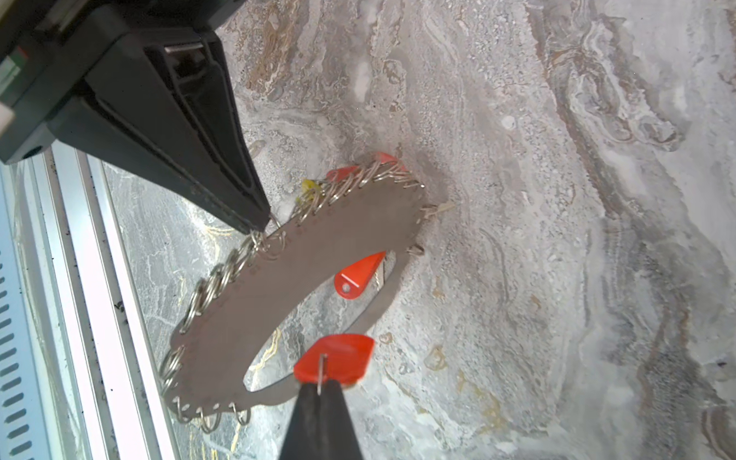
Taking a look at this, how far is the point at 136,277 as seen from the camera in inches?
10.72

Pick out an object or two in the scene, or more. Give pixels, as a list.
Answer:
- grey-brown band (302, 281)
- red-tagged key (336, 355)

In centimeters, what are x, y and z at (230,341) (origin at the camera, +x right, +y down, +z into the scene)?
(-6.8, 5.0, 17.8)

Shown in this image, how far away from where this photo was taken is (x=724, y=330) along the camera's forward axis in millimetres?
266

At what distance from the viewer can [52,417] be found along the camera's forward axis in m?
0.258

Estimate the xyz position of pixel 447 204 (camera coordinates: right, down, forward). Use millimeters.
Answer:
(55, -19, 277)

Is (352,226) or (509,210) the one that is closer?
(352,226)

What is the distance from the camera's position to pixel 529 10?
11.65 inches

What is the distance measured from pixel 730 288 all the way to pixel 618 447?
0.117 metres

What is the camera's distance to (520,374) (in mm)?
263

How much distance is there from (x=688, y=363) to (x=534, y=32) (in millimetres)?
230

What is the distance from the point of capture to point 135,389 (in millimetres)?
263

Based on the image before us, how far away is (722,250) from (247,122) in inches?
13.23

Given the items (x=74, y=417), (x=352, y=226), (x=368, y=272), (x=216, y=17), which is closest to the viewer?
(x=216, y=17)

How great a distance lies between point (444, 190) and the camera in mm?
278

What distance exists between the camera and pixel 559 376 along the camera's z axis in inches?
10.35

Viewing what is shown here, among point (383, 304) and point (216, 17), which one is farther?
point (383, 304)

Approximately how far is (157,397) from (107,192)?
158 mm
